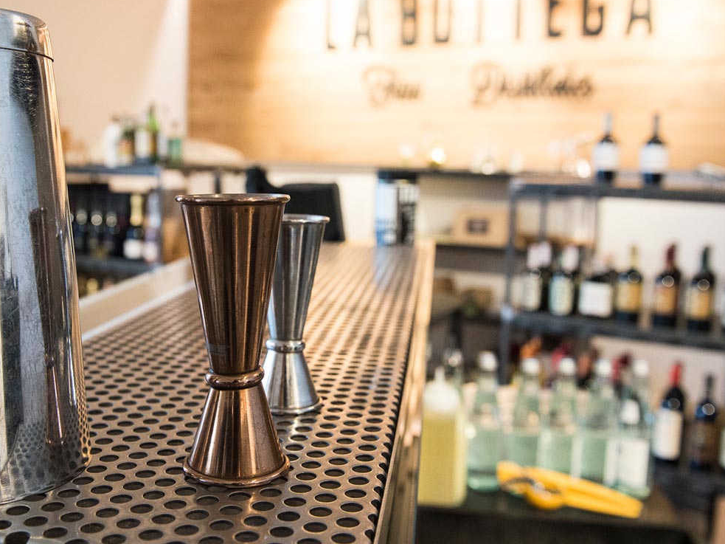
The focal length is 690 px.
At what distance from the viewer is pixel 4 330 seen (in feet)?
1.14

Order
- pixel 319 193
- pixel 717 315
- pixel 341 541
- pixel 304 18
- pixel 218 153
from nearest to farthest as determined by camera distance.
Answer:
1. pixel 341 541
2. pixel 319 193
3. pixel 717 315
4. pixel 218 153
5. pixel 304 18

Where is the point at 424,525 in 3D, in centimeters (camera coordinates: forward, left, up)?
(146, -12, -52)

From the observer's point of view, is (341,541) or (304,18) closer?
(341,541)

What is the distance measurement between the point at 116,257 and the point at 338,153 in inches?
75.2

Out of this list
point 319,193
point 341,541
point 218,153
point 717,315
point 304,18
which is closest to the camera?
point 341,541

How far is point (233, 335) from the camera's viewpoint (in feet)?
1.25

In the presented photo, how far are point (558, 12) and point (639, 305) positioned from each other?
233 cm

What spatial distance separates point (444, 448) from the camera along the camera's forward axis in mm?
1462

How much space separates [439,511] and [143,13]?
14.6 ft

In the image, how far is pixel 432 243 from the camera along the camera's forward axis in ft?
6.05

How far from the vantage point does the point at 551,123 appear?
4316mm

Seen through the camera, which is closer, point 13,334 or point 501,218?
point 13,334

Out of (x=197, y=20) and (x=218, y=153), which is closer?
(x=218, y=153)

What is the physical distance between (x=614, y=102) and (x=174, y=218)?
2659 mm

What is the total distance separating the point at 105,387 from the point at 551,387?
2.55 meters

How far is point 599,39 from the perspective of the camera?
4.21 metres

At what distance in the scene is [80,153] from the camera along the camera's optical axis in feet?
12.9

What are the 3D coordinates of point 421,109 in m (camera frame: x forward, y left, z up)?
(4.58, -0.38, 1.07)

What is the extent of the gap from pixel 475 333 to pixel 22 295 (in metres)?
3.98

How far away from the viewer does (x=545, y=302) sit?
2.82m

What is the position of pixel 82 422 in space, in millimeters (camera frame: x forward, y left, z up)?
(399, 166, -89)

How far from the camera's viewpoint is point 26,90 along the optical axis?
354 millimetres
